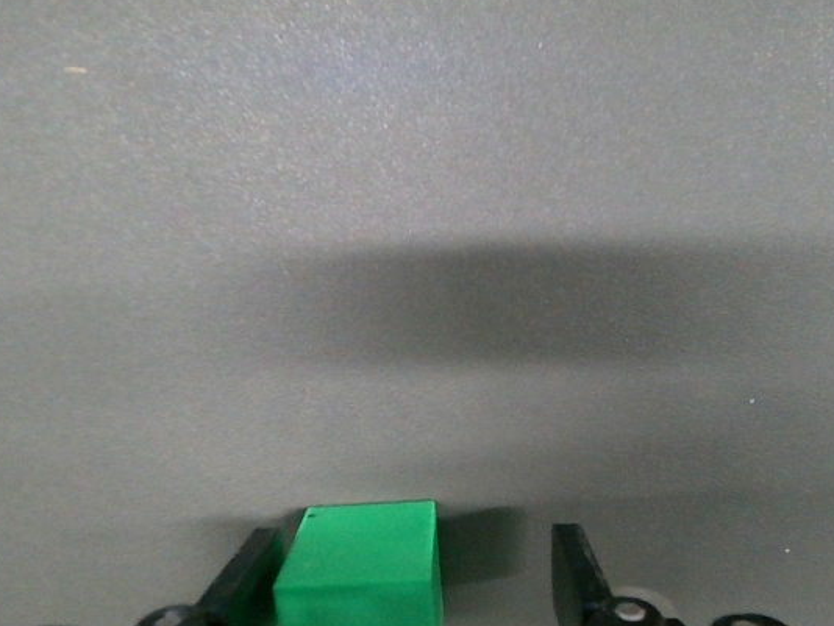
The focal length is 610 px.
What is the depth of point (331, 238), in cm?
14.2
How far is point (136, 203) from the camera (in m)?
0.14
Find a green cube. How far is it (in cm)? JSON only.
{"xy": [356, 590], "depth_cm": 13.0}
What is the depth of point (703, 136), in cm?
13.7
